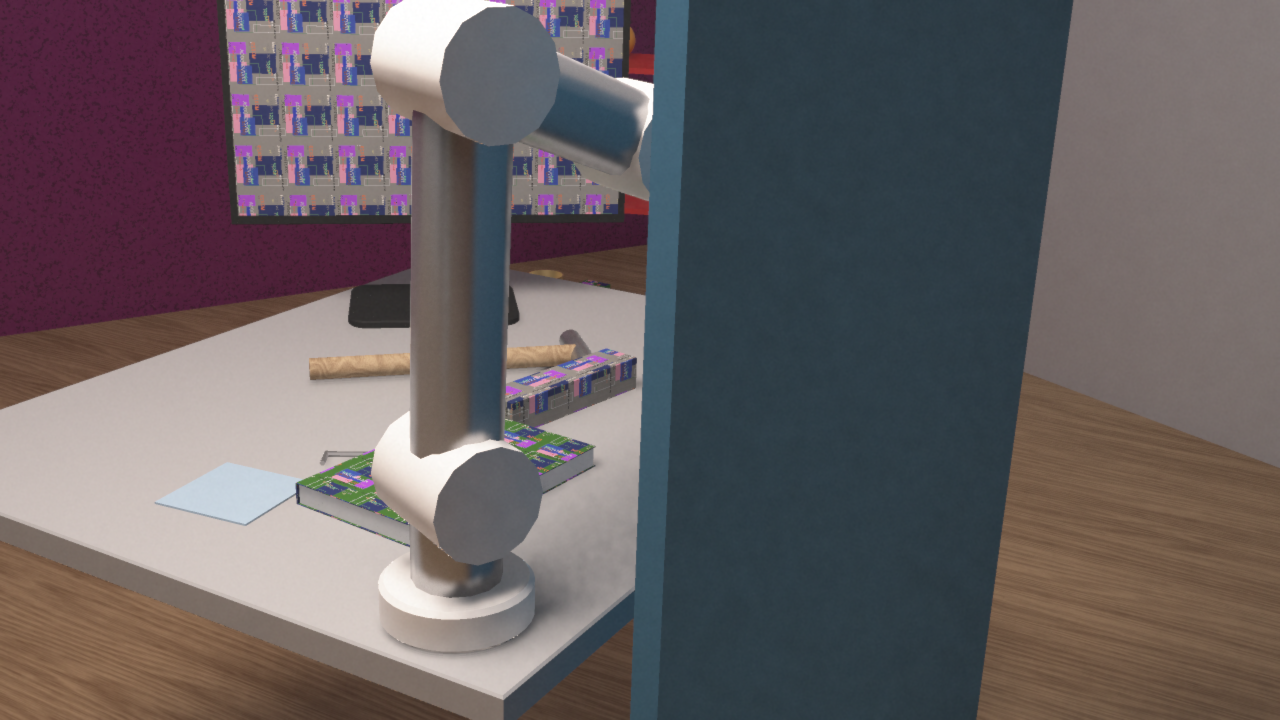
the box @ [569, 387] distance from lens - 146 centimetres
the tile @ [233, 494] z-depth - 125 centimetres
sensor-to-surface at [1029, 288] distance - 162 centimetres
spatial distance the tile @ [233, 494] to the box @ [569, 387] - 38 centimetres
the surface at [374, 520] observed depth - 119 centimetres
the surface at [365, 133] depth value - 172 centimetres
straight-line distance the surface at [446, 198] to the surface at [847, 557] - 49 centimetres
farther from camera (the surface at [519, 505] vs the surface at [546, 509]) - the surface at [546, 509]
